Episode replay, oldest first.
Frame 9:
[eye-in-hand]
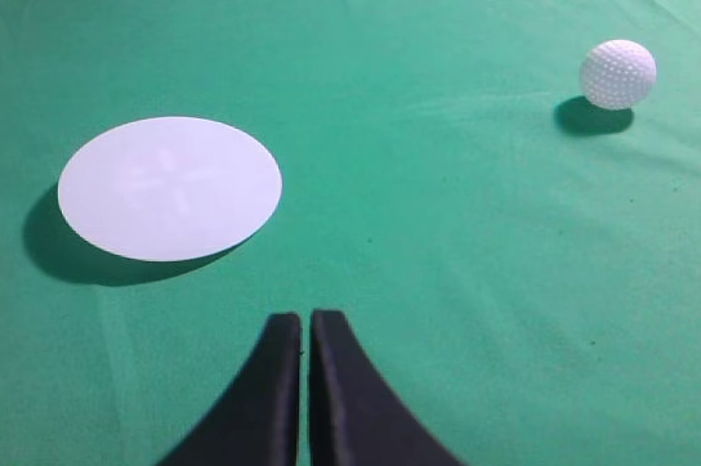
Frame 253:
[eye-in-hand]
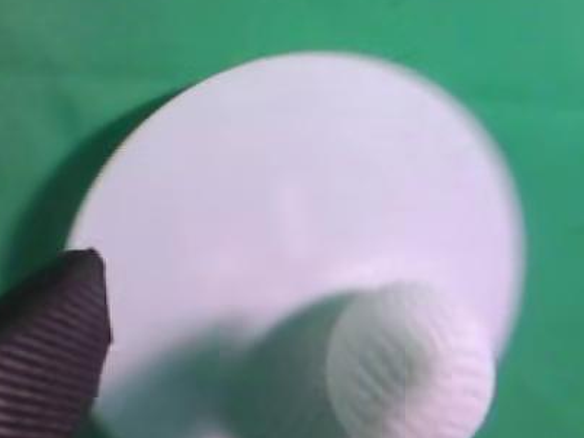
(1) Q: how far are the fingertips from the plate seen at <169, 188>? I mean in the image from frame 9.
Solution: It's 236 millimeters.
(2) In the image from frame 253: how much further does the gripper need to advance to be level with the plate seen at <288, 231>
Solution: 66 millimeters in the pointing direction.
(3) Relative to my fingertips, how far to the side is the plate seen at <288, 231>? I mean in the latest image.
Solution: Probably 22 millimeters left.
